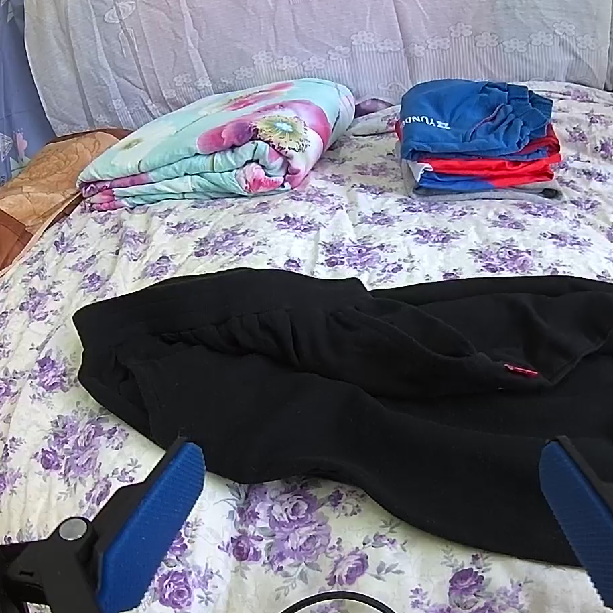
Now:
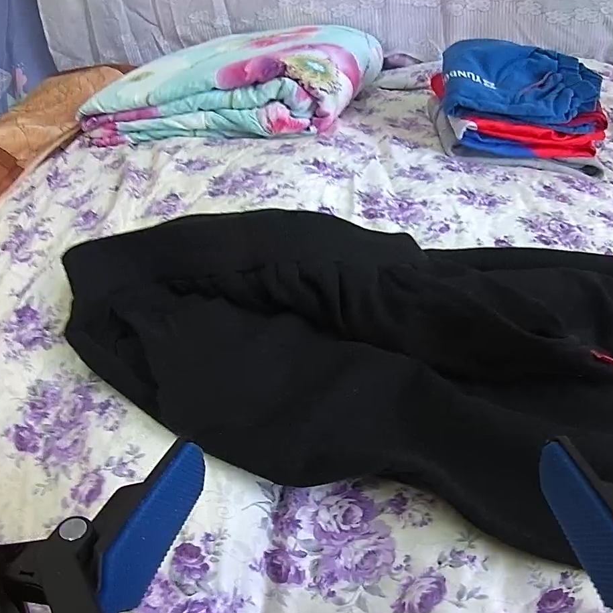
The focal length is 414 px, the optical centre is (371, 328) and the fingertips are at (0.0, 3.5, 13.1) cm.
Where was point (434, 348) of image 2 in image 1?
[369, 375]
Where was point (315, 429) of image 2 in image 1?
[267, 441]
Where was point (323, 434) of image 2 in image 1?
[273, 445]
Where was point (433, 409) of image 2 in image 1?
[365, 423]
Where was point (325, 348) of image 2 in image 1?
[282, 379]
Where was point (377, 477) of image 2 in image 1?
[320, 478]
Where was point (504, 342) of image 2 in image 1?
[424, 365]
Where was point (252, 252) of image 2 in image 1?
[223, 307]
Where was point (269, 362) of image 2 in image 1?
[236, 392]
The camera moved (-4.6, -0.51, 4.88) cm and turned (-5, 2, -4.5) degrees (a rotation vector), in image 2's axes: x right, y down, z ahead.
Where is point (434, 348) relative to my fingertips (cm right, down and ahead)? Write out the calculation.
In image 1: (369, 375)
Lens distortion: small
With the camera's turn undone = (369, 375) rotated by (5, -2, 4.5) degrees = (352, 338)
Parallax in x = 352 − 434 = -82 px
Pixels from centre = 352 − 371 = -19 px
Depth = (focal length × move right − pixels from centre × move ahead) ÷ parallax = (414 × (-4.6) − (-19) × 4.88) ÷ (-82) = (-1904.4 − (-92.72)) ÷ (-82) = -1811.68 ÷ (-82) = 22.1 cm
Right of the camera = (x − centre x) × depth ÷ focal length = (434 − 371) × 22.1 ÷ 414 = 3.4 cm
Down from the camera = (y − centre y) × depth ÷ focal length = (348 − 328) × 22.1 ÷ 414 = 1.1 cm
From the fingertips = (right, down, depth) − fingertips = (3.4, 1.1, 22.1) − (0.0, 3.5, 13.1) = (3.4, -2.4, 9.0) cm
Would closing now pinch that exact spot? no
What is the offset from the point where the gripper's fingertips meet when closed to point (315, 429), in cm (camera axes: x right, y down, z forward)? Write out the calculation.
In image 1: (267, 441)
Lens distortion: too large to triangulate
Depth by eye ≈ 17.3 cm
Right of the camera = (x − centre x) × depth ÷ focal length = (315 − 371) × 17.3 ÷ 414 = -2.3 cm
Down from the camera = (y − centre y) × depth ÷ focal length = (429 − 328) × 17.3 ÷ 414 = 4.2 cm
From the fingertips = (right, down, depth) − fingertips = (-2.3, 4.2, 17.3) − (0.0, 3.5, 13.1) = (-2.3, 0.7, 4.2) cm
Would closing now pinch that exact spot? no
